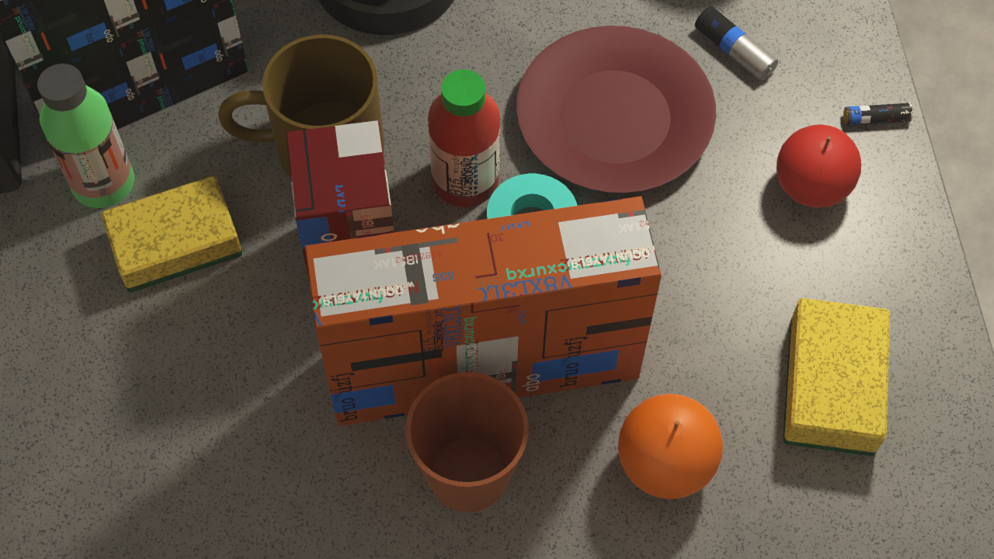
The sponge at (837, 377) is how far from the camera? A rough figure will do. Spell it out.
forty-one inches
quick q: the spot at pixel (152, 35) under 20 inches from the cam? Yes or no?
no
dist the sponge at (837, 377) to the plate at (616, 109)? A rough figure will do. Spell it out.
eleven inches
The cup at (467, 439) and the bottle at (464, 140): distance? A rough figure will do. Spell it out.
eight inches
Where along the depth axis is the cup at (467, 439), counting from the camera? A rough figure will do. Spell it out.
forty-one inches
